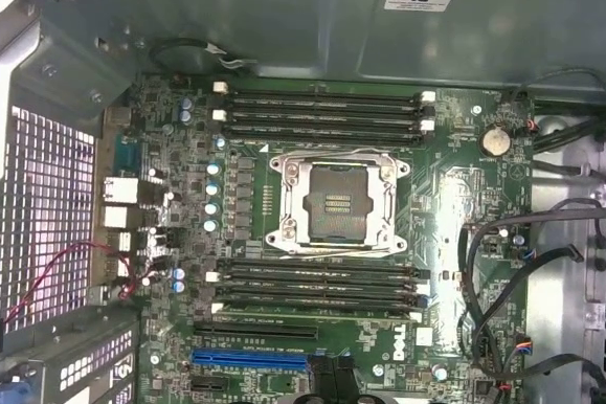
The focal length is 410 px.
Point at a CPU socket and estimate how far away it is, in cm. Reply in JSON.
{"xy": [337, 195], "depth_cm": 30.2}
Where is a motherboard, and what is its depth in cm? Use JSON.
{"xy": [299, 239], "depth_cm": 29.8}
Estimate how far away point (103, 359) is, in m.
0.254
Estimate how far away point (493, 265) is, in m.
0.301
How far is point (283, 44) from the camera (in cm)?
25.5
